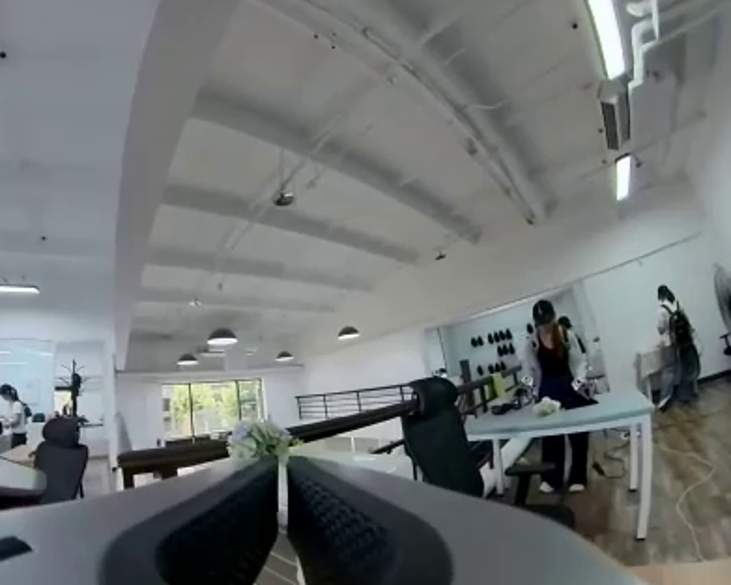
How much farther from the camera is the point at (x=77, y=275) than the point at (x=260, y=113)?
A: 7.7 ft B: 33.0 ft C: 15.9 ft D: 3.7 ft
D
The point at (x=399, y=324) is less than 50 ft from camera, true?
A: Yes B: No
A
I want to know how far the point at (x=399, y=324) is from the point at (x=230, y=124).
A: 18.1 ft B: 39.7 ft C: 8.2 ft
A
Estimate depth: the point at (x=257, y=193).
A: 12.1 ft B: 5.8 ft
A
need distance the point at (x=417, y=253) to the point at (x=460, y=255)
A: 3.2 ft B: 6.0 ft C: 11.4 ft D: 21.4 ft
A
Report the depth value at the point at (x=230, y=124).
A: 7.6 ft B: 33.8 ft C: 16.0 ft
A
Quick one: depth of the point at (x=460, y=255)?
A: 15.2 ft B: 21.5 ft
B
